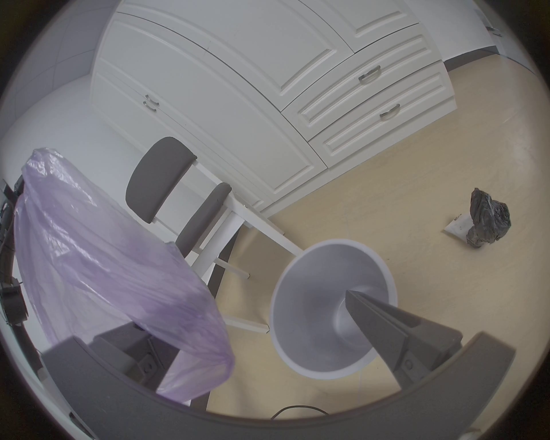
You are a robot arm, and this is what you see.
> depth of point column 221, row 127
64.0cm
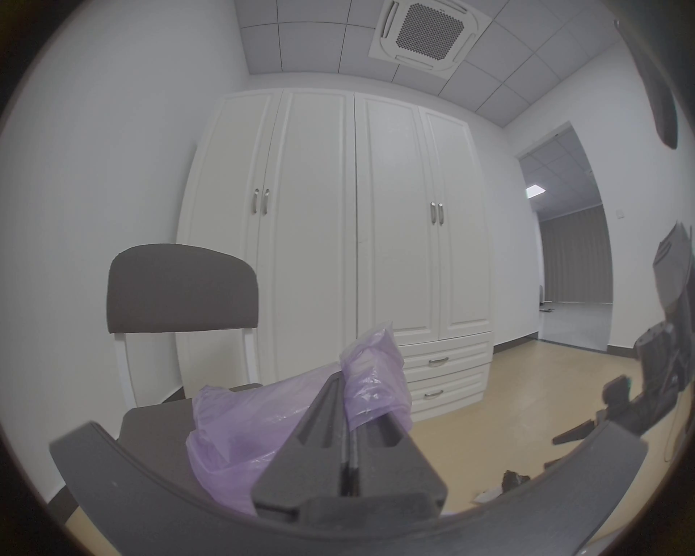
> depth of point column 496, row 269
154.2cm
